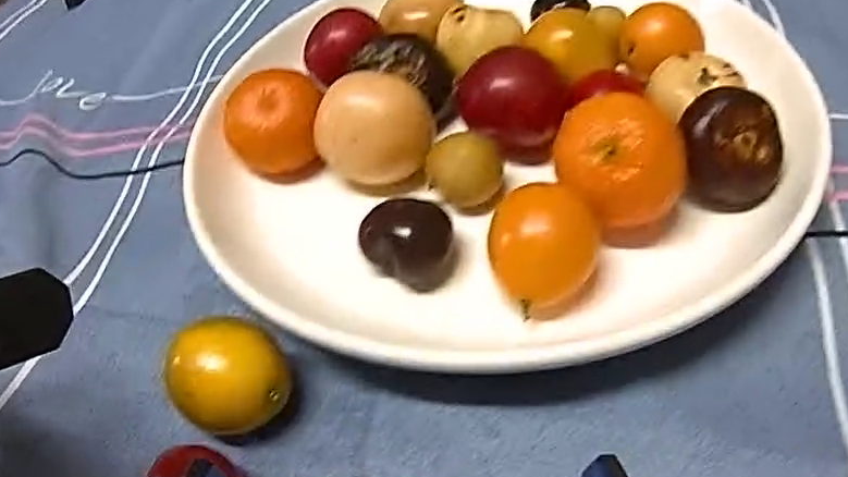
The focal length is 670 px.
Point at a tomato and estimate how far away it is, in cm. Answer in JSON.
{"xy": [540, 229], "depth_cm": 19.5}
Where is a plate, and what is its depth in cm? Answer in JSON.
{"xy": [281, 243], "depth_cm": 25.1}
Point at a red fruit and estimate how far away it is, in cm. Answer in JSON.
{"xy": [511, 96], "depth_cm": 23.5}
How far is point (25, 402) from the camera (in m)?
0.233
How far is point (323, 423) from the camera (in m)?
0.209
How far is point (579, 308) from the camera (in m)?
0.211
